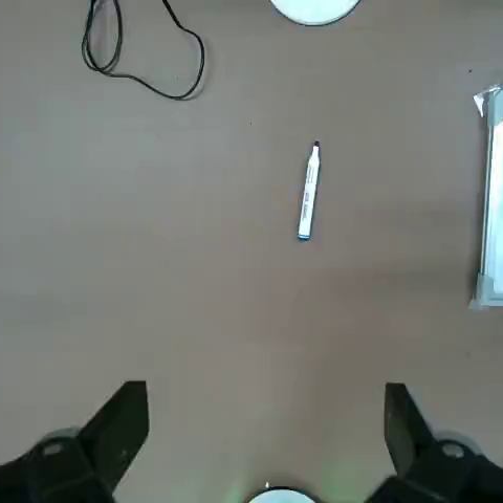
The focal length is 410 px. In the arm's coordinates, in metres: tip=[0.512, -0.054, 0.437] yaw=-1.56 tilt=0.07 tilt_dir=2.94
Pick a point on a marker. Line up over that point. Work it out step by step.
Marker: pixel (310, 194)
Spot straight below the gripper: (293, 234)
Gap right in the picture ~ 0.025 m
Gap up in the picture ~ 0.057 m
Picture right, in the arm's axes = (cos(yaw), sin(yaw)) = (cos(-1.56), sin(-1.56)) = (0.011, -1.000)
Picture up, in the arm's axes = (-sin(yaw), cos(yaw)) = (1.000, 0.011)
Move = gap right * picture right + gap up * picture up = 0.025 * (0.011, -1.000) + 0.057 * (1.000, 0.011) = (0.057, -0.024) m
New position = tip + move = (0.512, -0.054) + (0.057, -0.024) = (0.569, -0.078) m
Length of the move = sqrt(0.057**2 + (-0.024)**2) = 0.062 m
Already lined up (within 0.02 m)? 0.062 >= 0.02, so no
